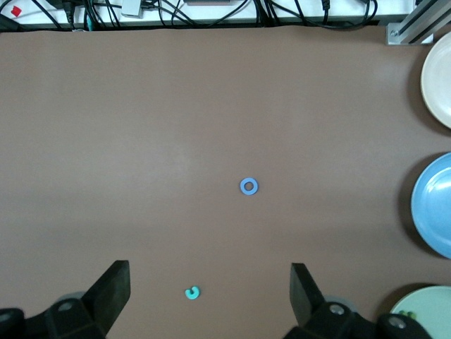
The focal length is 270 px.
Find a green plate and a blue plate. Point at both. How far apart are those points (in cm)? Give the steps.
Green plate: at (428, 305), depth ≈ 49.2 cm
Blue plate: at (431, 195), depth ≈ 50.1 cm
Offset in the image plane ≈ 19.8 cm
Depth offset = 50.1 − 49.2 = 0.9 cm
Distance = √(offset in the image plane² + depth offset²) = √(19.8² + 0.9²) = 19.8 cm
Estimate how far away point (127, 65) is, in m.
0.56
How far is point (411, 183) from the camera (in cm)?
50.7
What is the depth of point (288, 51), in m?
0.53
